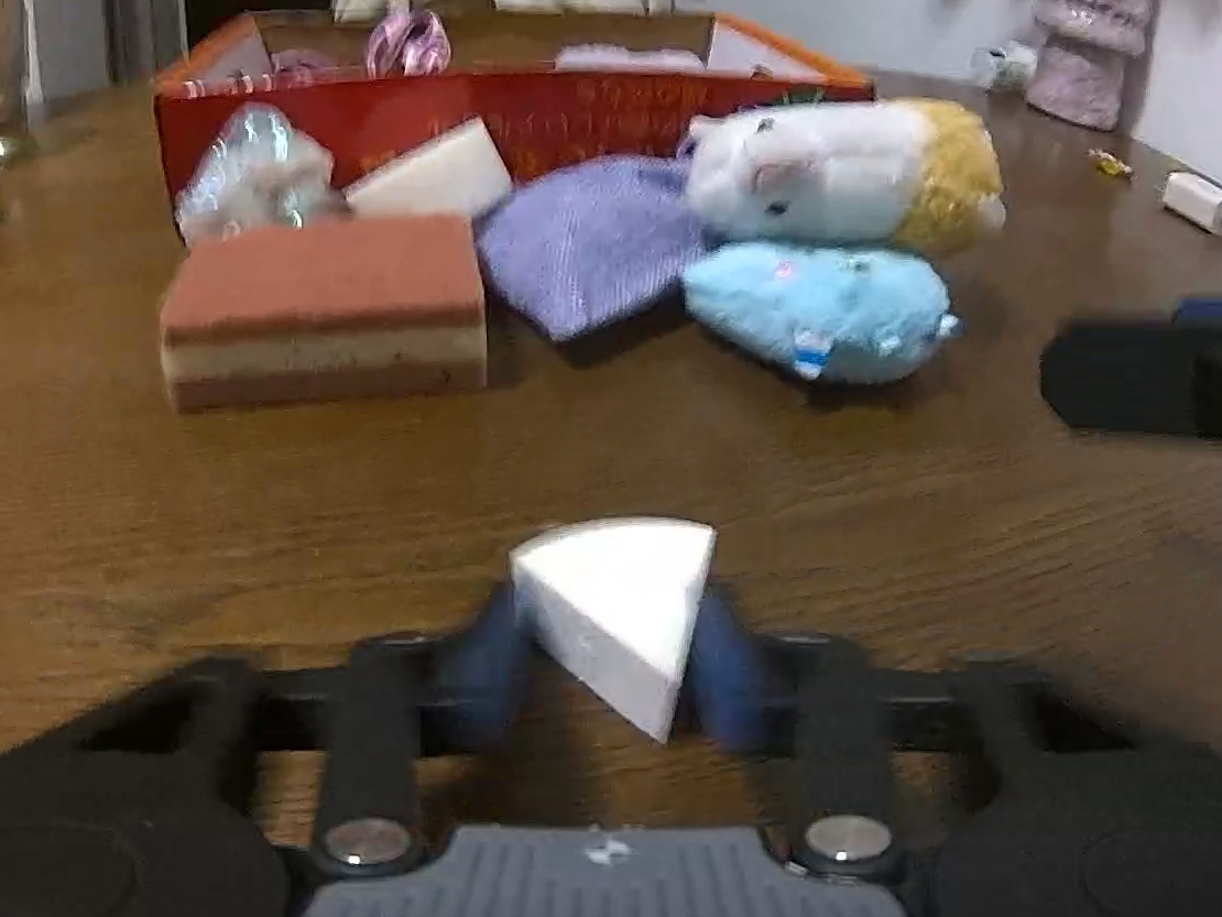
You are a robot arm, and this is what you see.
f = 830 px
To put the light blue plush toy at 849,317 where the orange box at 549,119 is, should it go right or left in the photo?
Left
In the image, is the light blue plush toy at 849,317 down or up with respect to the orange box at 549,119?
Down
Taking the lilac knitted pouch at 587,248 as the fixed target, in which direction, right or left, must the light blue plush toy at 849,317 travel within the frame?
Left
